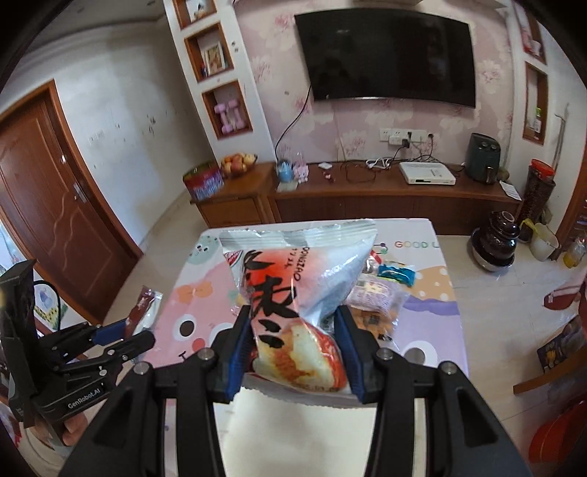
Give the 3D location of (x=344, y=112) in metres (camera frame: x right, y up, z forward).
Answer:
(0.322, 0.901, 1.214)

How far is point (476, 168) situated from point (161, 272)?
2.48m

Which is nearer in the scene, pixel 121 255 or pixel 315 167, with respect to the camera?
pixel 315 167

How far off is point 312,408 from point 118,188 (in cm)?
234.5

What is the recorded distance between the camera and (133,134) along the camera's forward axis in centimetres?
163.0

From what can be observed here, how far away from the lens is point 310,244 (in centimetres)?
11.8

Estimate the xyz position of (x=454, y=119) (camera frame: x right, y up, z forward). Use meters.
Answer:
(1.066, 0.891, 1.009)

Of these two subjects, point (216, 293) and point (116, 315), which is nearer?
point (216, 293)

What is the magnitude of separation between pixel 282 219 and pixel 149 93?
2212 mm

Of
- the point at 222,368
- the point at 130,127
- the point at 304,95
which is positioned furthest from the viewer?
the point at 130,127

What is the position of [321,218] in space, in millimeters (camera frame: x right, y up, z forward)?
(176, 217, 1421)

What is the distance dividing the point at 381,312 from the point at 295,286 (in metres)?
0.28

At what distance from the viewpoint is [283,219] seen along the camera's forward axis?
1496 mm

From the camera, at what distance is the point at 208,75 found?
1.04m

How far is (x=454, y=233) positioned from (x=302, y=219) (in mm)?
1069

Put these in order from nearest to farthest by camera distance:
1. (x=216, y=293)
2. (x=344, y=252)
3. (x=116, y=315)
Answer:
1. (x=344, y=252)
2. (x=216, y=293)
3. (x=116, y=315)

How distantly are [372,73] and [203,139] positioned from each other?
255.1cm

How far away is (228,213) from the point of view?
4.440 feet

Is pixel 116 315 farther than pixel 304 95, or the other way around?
pixel 116 315

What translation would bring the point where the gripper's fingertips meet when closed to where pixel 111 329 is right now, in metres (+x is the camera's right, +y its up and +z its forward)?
(-0.184, -0.041, 0.030)

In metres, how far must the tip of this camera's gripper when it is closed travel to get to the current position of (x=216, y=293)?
0.41

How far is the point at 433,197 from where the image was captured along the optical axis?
43.25 inches

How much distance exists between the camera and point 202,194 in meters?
1.24

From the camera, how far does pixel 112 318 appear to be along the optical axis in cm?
140.3

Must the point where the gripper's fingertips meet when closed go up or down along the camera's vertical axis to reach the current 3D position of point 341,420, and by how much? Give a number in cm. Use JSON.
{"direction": "down", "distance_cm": 21.6}

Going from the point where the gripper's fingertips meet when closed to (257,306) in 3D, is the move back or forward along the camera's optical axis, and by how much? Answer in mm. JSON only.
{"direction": "back", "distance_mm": 33}

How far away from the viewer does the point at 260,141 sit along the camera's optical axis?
137.6 cm
